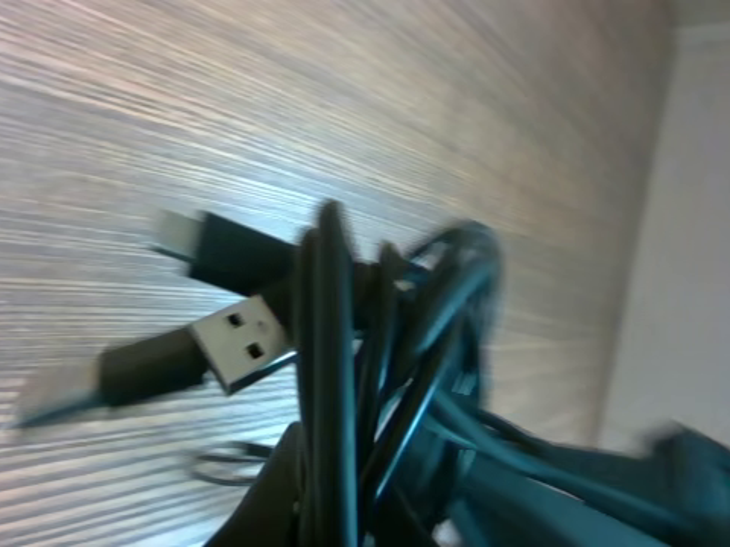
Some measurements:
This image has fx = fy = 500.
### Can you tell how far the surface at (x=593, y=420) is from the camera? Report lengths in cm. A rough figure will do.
It's roughly 81cm from the lens.

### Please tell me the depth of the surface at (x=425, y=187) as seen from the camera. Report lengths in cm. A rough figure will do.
The depth is 39cm.

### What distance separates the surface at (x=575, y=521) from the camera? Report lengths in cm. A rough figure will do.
The surface at (x=575, y=521) sits about 14cm away.

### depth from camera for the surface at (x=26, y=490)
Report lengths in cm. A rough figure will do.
Close to 21cm.

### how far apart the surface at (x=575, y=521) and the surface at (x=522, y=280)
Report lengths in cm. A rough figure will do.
Around 42cm, point to point.

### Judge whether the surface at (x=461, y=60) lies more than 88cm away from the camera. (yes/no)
no

